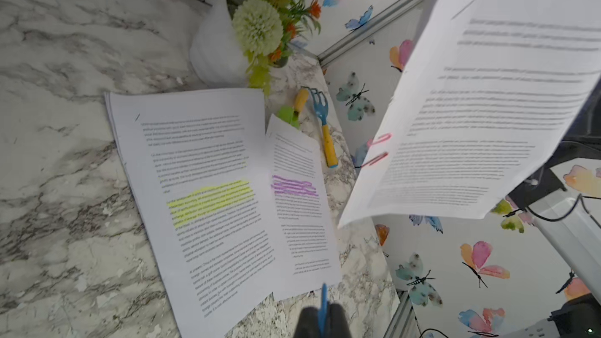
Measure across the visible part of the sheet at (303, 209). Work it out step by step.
Physical size ≈ 30.7 cm
Opposite edges: (300, 131), (307, 291)
Size in pixels = √((307 - 300)² + (291 - 131)²) = 160 px
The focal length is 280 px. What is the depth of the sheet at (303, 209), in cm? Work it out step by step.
Depth = focal length × physical size / size in pixels = 280 × 30.7 / 160 = 53.7 cm
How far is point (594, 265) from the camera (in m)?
0.35
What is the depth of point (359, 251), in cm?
70.5
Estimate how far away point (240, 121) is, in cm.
44.9
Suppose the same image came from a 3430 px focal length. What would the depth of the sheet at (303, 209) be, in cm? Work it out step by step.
Depth = focal length × physical size / size in pixels = 3430 × 30.7 / 160 = 658.1 cm
